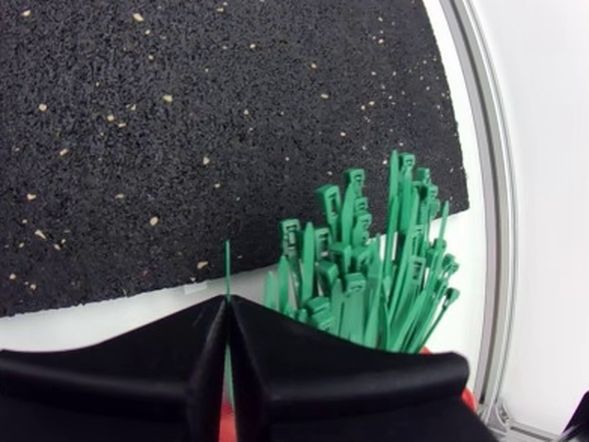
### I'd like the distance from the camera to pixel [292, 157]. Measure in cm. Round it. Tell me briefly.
Pixel [292, 157] has a depth from the camera of 23 centimeters.

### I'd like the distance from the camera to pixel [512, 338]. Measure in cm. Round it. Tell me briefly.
Pixel [512, 338] has a depth from the camera of 43 centimeters.

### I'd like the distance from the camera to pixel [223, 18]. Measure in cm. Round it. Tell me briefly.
Pixel [223, 18] has a depth from the camera of 20 centimeters.

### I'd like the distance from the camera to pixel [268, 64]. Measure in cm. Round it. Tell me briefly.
Pixel [268, 64] has a depth from the camera of 22 centimeters.

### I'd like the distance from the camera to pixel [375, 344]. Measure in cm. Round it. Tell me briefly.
Pixel [375, 344] has a depth from the camera of 16 centimeters.

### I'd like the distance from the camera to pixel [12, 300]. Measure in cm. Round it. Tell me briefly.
Pixel [12, 300] has a depth from the camera of 13 centimeters.

